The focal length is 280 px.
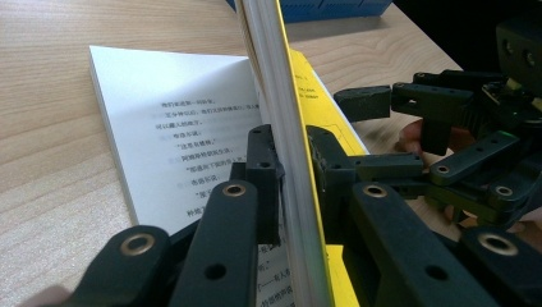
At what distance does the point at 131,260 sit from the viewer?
0.053 meters

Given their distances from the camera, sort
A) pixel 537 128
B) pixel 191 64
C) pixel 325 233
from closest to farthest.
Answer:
1. pixel 325 233
2. pixel 537 128
3. pixel 191 64

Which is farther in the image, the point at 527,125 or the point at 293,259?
the point at 527,125

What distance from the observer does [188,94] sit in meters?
0.162

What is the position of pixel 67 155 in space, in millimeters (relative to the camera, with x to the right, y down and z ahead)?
(-89, 1, 120)

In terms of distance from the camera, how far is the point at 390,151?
224 mm

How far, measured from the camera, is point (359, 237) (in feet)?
0.234

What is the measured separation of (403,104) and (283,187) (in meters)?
0.151

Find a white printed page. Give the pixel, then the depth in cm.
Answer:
(185,122), 15.2 cm

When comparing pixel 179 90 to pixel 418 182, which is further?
pixel 179 90

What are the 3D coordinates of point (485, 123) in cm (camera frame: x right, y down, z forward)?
(12.4, -1.7, 15.9)

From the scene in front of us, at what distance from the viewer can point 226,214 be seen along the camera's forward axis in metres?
0.066

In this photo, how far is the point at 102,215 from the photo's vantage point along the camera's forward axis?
0.373 ft

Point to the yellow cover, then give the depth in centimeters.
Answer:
(309, 96), 19.1 centimeters

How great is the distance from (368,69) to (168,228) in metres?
0.249

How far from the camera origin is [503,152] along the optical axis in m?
0.131

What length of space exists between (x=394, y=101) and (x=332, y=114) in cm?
4.9

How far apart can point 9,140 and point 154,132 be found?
5.6 centimetres

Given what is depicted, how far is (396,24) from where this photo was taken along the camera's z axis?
39.7 centimetres
